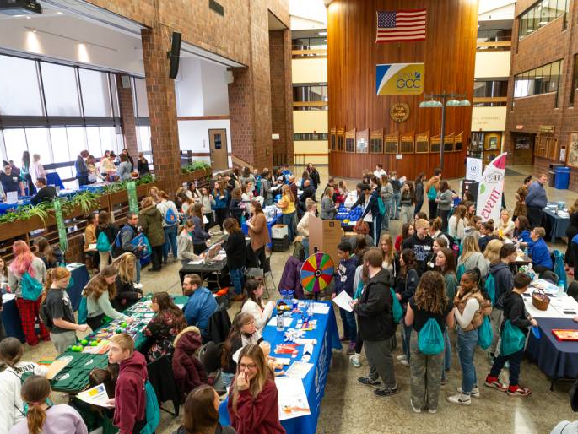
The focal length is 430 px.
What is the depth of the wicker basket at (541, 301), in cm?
582.4
